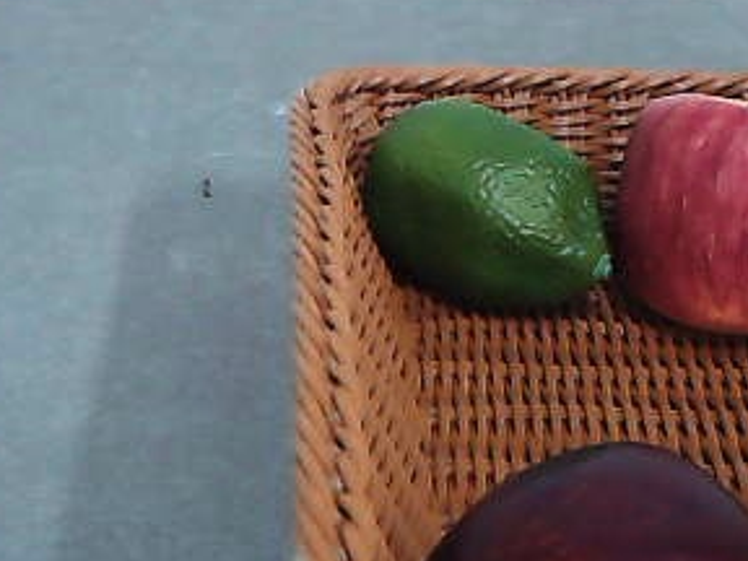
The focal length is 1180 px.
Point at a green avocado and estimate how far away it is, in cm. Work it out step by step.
Pixel: (484, 214)
Opposite edges: (373, 156), (608, 273)
Apparent span = sqrt((608 - 373)^2 + (273 - 156)^2) = 263 px
True span: about 8.0 cm
Depth = focal length * true span / apparent span = 1180 * 8.0 / 263 = 35.9 cm
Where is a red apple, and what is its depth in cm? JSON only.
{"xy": [744, 196], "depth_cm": 32.4}
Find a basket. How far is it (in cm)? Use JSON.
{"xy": [427, 401], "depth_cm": 33.1}
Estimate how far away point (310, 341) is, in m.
0.260
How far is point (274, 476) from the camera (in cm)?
32.2
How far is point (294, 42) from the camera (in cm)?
61.3
